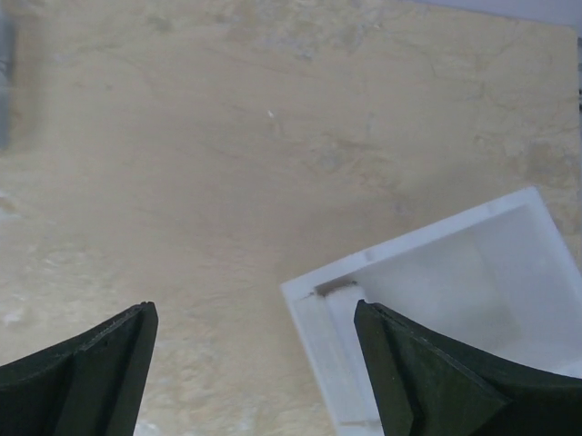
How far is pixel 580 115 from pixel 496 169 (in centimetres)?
12.7

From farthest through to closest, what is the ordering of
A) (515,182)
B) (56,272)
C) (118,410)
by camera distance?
(515,182)
(56,272)
(118,410)

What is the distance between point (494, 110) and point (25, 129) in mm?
425

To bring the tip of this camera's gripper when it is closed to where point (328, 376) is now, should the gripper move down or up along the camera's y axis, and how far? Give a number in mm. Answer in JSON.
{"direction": "down", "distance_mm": 85}

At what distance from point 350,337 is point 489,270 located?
5.94 inches

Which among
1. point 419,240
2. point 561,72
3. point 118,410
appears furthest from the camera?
point 561,72

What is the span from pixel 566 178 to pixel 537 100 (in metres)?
0.079

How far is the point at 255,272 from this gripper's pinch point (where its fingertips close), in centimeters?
17.7

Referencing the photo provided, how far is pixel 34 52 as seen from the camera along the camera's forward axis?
340 mm

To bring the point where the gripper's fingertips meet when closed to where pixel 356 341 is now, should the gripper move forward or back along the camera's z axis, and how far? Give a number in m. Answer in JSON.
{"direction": "forward", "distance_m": 0.118}

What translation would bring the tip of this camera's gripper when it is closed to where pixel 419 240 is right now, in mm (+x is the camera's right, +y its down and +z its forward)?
(96, -14, 117)

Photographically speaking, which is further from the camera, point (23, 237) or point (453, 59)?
point (453, 59)

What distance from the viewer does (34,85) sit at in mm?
334

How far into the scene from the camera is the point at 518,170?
374 mm

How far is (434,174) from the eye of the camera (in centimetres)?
36.2

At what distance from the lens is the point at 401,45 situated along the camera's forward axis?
387mm

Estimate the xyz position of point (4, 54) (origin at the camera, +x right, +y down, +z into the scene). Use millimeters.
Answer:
(-247, -142, 321)

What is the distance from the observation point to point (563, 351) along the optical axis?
0.873ft

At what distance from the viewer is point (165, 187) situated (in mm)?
329

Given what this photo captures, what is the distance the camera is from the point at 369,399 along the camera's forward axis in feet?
0.856

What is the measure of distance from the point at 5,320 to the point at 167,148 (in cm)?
18.8

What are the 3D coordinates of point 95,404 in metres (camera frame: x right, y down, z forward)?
(-0.046, 0.044, 0.089)

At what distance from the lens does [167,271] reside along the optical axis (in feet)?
1.032

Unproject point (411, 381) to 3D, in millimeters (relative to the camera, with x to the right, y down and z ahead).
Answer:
(29, 40, 99)

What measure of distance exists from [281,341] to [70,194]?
0.699 ft

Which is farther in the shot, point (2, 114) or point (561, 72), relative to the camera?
point (561, 72)

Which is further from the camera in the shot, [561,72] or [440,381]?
[561,72]
